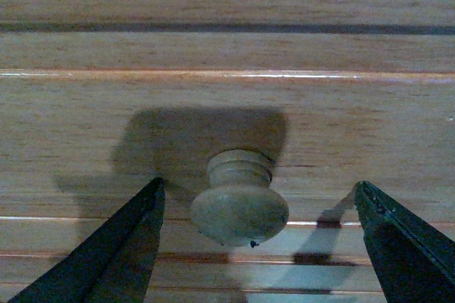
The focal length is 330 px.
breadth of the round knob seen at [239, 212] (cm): 2.1
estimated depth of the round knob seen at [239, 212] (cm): 7.7
